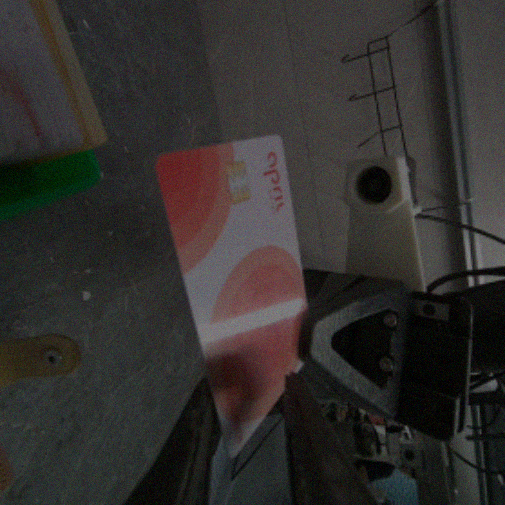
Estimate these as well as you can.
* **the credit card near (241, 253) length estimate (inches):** 3.3
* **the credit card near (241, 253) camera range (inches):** 3.6
